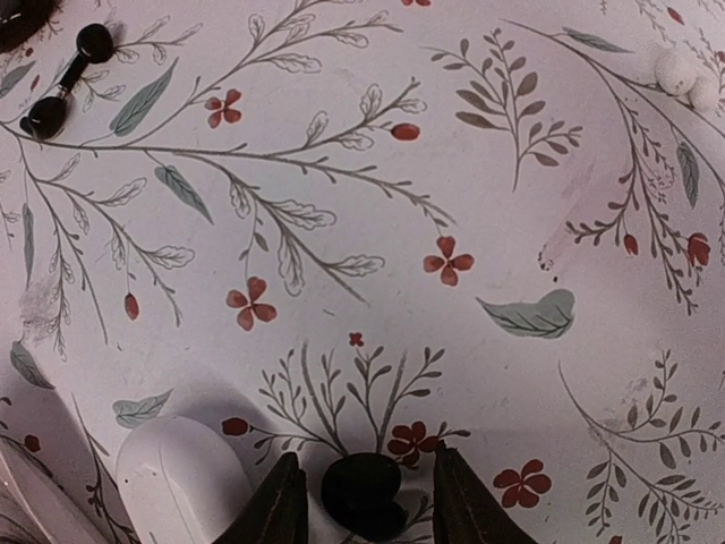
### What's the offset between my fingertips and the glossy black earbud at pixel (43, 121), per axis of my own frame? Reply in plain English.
13.1 cm to the left, 9.4 cm up and 6.4 cm forward to reach the glossy black earbud at pixel (43, 121).

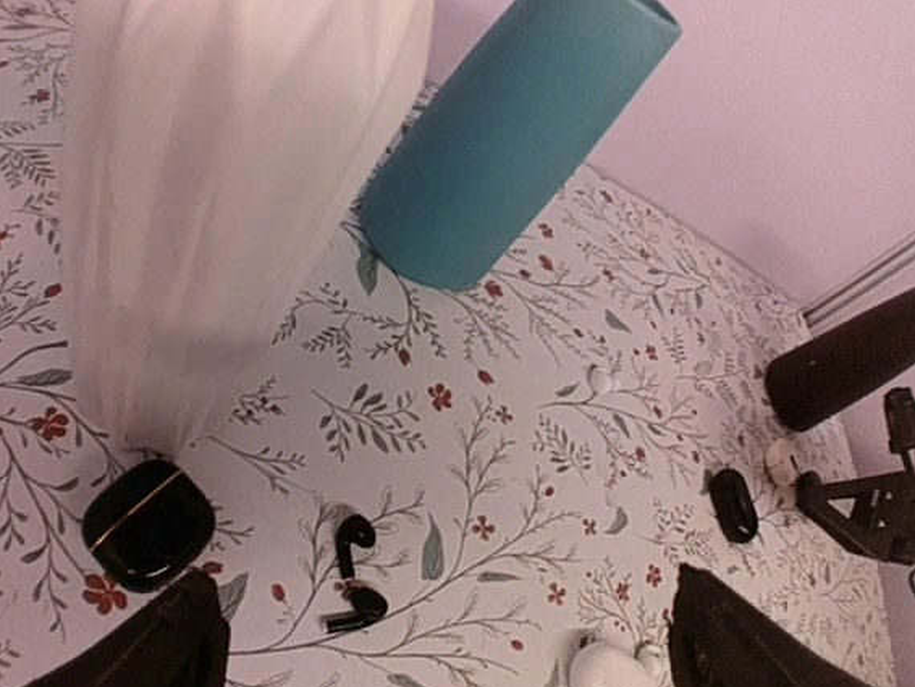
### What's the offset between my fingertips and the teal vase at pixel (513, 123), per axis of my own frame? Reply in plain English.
3.2 cm to the right, 6.6 cm up and 21.2 cm forward to reach the teal vase at pixel (513, 123).

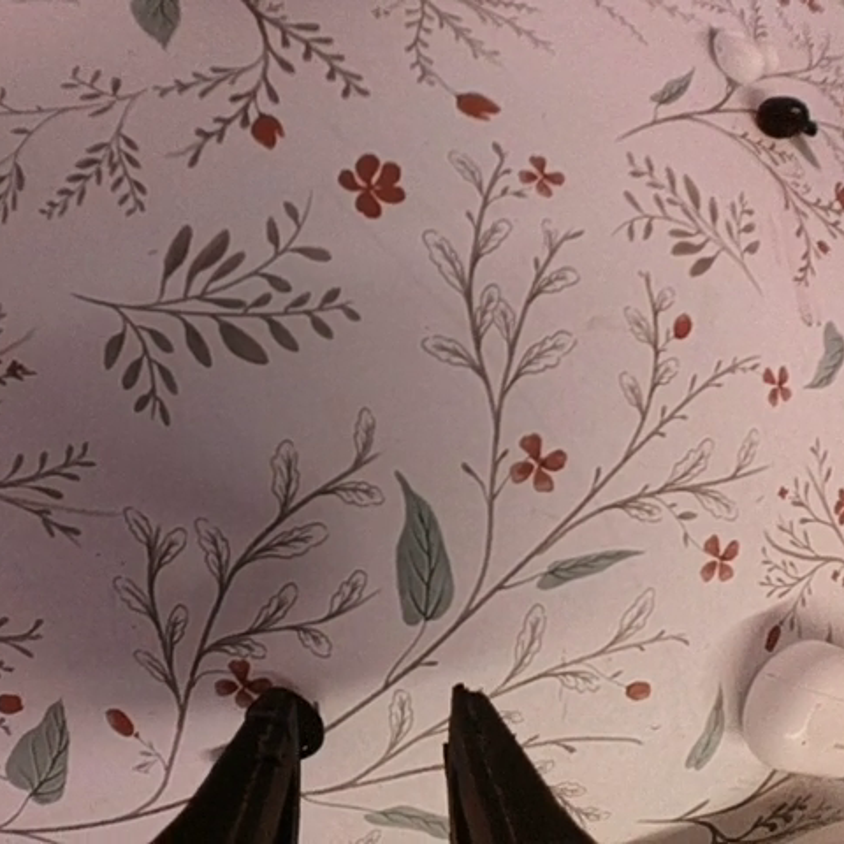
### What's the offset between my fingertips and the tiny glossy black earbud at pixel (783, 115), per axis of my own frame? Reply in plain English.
13.5 cm to the right, 11.2 cm up and 11.6 cm forward to reach the tiny glossy black earbud at pixel (783, 115).

